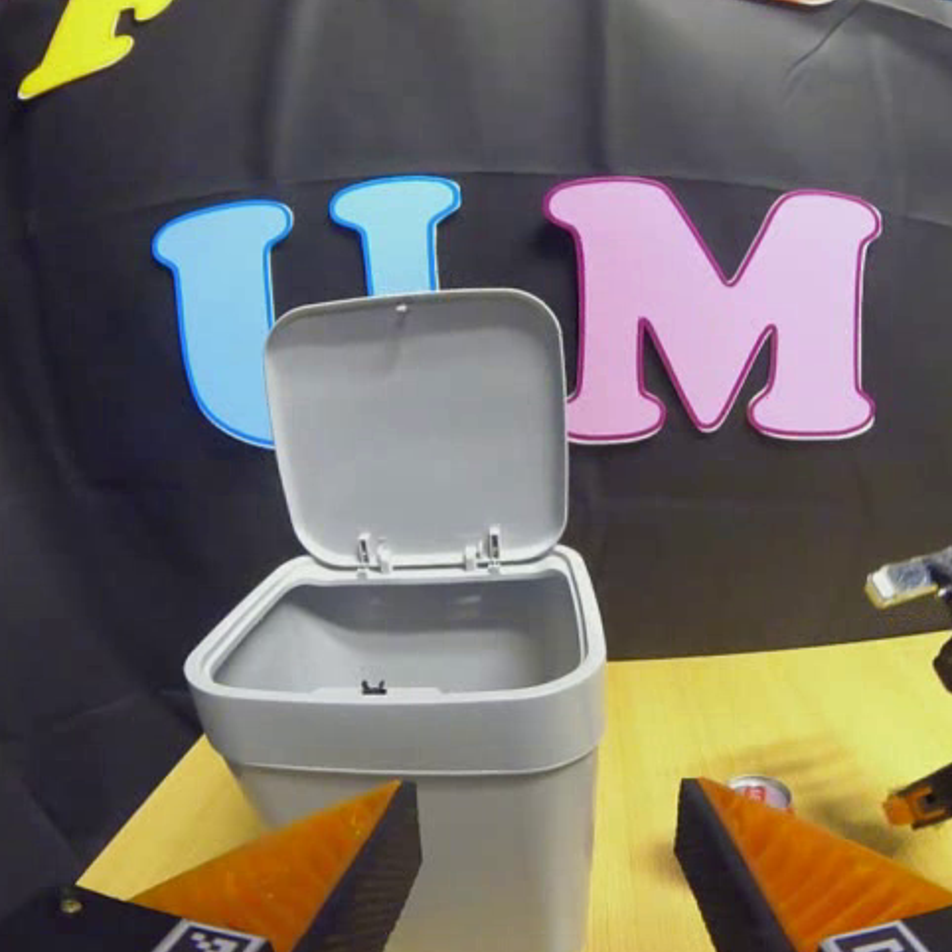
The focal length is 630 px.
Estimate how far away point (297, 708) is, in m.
0.244
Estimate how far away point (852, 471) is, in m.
0.669
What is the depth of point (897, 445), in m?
0.652
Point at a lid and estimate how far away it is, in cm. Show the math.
Pixel: (417, 419)
Edge pixels: (272, 439), (564, 421)
Apparent span = sqrt((564 - 272)^2 + (439 - 421)^2) = 293 px
Physical span: about 19.6 cm
Depth = focal length * physical span / apparent span = 630 * 19.6 / 293 = 42.1 cm
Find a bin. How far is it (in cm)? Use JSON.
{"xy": [401, 745], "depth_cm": 25.0}
